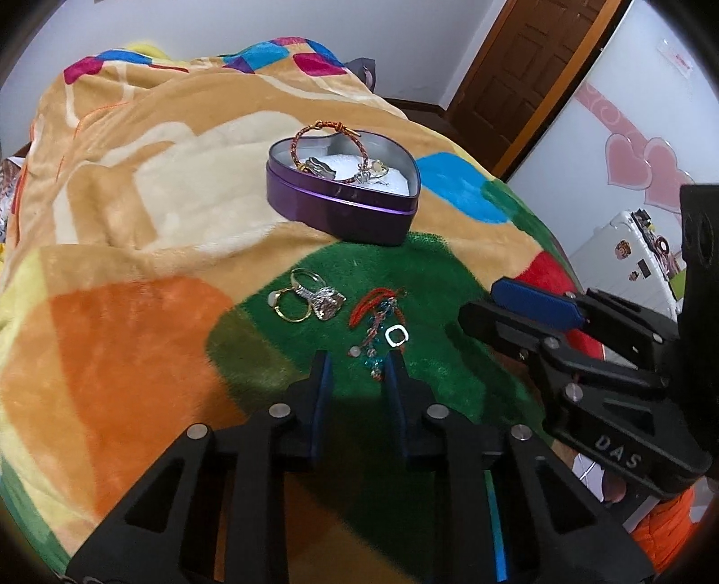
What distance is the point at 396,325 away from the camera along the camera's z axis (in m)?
0.138

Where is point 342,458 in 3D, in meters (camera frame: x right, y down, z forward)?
(-0.007, 0.068, 0.096)

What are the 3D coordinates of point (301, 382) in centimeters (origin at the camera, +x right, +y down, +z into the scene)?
(-2.1, 3.4, 9.5)

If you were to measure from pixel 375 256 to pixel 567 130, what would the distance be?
1.155 metres

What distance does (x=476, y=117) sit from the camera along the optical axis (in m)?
1.614

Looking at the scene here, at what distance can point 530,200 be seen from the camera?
1003 mm

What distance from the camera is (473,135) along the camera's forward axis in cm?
169.7

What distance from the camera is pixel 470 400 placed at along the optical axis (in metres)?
0.125

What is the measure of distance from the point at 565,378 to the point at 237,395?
0.122 metres

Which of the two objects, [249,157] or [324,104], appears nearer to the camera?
[249,157]

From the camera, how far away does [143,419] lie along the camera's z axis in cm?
6.5

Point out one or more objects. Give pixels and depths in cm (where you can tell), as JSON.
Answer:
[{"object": "braided bracelet", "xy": [330, 134]}, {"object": "wooden door", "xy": [516, 67]}, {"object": "purple heart-shaped tin", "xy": [341, 210], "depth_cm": 14.7}]

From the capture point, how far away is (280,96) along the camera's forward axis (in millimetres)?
229

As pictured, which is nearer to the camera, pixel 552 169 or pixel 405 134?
pixel 405 134

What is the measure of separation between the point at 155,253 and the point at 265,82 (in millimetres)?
243

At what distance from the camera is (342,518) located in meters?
0.078

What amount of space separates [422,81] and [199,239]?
2.121 metres
